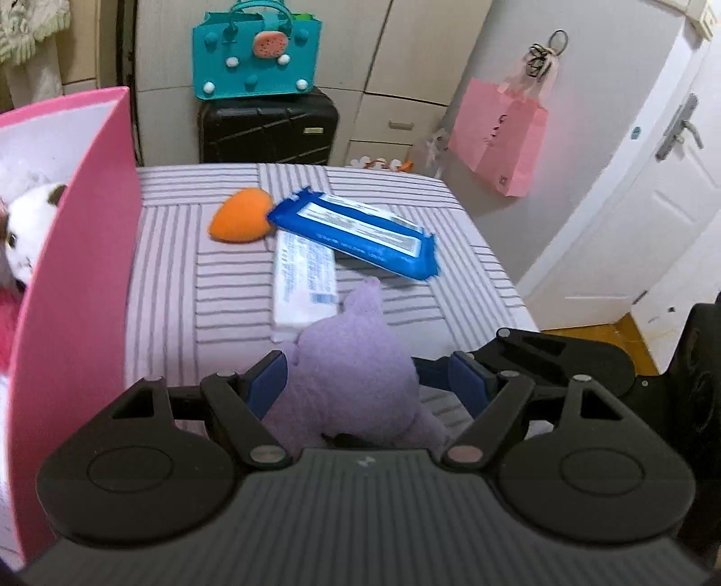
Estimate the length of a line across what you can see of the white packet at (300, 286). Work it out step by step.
True size ≈ 4.1 cm
Endpoints: (273, 286), (336, 286)
Size in the image = 336 - 273 = 63 px
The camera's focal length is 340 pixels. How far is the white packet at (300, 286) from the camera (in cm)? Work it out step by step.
Distance from the camera = focal length · true size / size in the image = 340 · 4.1 / 63 = 22.1 cm
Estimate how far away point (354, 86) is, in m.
0.93
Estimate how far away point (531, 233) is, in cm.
82.3
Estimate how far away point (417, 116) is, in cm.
109.1
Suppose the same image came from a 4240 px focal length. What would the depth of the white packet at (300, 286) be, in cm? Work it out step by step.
Distance from the camera = focal length · true size / size in the image = 4240 · 4.1 / 63 = 275.9 cm
